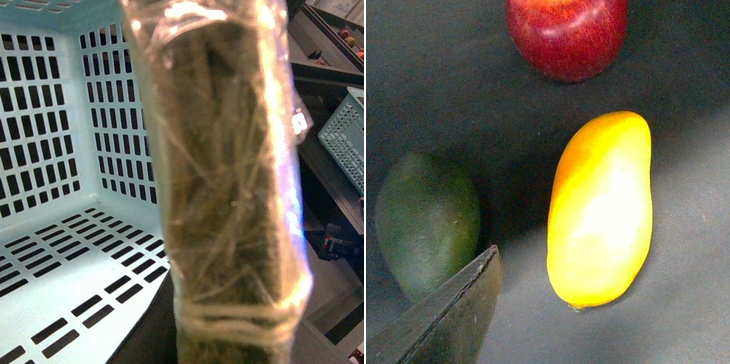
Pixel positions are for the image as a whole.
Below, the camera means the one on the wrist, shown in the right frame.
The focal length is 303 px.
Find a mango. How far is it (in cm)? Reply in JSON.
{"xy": [600, 211], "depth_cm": 15.6}
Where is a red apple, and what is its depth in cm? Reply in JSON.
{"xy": [567, 33], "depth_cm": 17.3}
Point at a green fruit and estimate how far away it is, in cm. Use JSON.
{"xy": [427, 223], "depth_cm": 16.5}
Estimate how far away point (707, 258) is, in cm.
19.1
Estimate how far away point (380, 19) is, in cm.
27.2
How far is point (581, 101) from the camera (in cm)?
22.9
